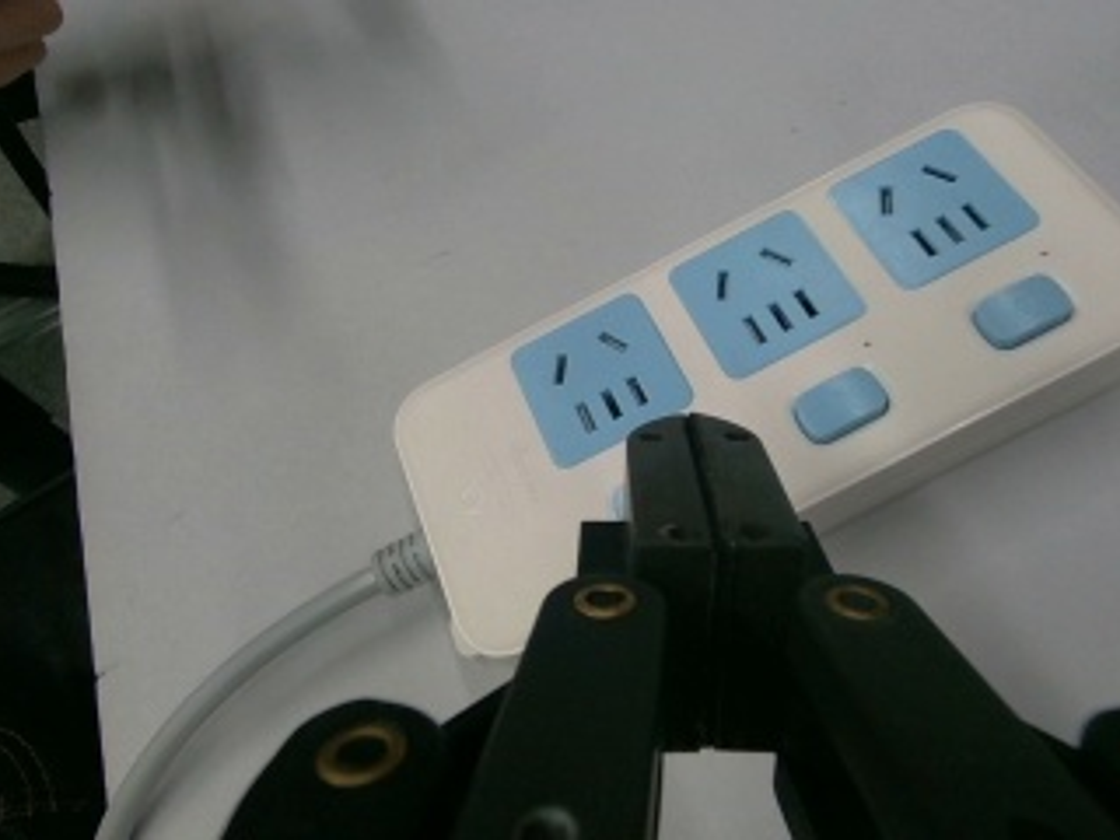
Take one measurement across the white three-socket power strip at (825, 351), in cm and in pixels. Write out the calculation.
Actual size ≈ 16.3 cm
Edge pixels: (431, 549), (1113, 207)
Apparent size = √((1113 − 431)² + (549 − 207)²) = 763 px
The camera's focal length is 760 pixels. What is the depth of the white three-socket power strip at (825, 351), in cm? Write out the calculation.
Distance = focal length × actual size ÷ apparent size = 760 × 16.3 ÷ 763 = 16.2 cm
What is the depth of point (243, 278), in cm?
25.7
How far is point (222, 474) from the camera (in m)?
0.225
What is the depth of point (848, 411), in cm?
15.4
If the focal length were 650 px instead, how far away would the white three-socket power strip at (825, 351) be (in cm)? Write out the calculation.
Distance = focal length × actual size ÷ apparent size = 650 × 16.3 ÷ 763 = 13.9 cm
